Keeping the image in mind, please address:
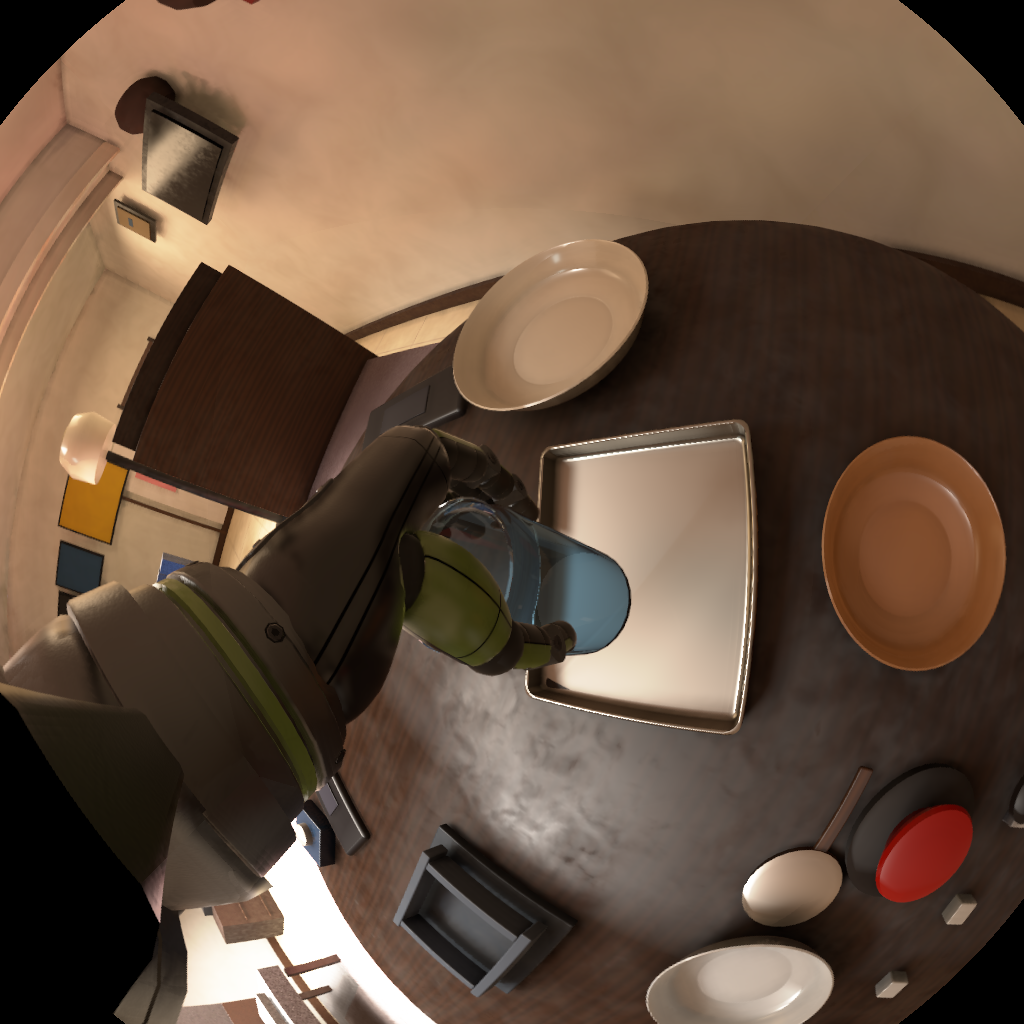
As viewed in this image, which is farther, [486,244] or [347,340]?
[486,244]

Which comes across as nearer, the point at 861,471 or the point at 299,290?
the point at 861,471

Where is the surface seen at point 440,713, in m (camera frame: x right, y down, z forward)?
(-0.077, 0.218, 0.375)

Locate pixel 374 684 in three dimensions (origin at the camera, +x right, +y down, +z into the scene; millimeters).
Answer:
(-31, 39, 79)

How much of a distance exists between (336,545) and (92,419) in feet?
10.000

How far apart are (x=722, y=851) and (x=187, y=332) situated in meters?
1.292

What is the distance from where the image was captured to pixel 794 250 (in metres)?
0.272

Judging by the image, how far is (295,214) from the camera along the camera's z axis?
151.9 cm

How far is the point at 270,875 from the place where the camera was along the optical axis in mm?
1816

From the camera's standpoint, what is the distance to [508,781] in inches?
11.99

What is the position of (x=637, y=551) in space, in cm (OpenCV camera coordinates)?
(9.9, 3.1, 29.3)

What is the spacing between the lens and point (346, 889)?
0.371 metres

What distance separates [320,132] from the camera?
3.062 feet

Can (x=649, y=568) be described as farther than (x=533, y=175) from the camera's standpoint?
No

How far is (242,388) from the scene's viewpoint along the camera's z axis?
0.811 metres

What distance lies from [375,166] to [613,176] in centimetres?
103.6

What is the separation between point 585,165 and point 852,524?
4.825 ft

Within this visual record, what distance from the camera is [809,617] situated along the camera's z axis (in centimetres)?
21.0

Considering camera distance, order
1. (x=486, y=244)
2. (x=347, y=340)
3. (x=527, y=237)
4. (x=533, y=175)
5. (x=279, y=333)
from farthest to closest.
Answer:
(x=486, y=244) > (x=527, y=237) > (x=533, y=175) > (x=347, y=340) > (x=279, y=333)

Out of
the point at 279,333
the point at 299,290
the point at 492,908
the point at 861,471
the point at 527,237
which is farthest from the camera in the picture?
the point at 299,290

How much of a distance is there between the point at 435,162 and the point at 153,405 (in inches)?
54.48

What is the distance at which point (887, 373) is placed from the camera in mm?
201

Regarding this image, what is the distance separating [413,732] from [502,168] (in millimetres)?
1740
